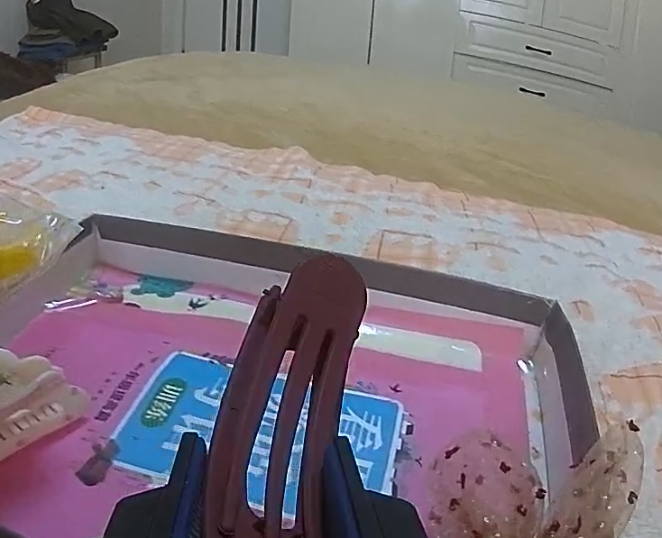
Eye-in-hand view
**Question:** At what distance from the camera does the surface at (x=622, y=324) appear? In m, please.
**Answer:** 0.365 metres, roughly.

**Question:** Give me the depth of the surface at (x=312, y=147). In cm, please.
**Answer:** The camera is 68.0 centimetres from the surface at (x=312, y=147).

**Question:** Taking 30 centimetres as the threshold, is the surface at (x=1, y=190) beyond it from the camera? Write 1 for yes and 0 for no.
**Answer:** 1

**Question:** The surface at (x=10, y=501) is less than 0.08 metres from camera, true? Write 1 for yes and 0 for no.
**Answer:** 0

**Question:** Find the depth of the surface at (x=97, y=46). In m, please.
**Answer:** The depth is 2.161 metres.

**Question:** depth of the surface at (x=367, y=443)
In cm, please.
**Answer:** Maybe 24.1 centimetres.

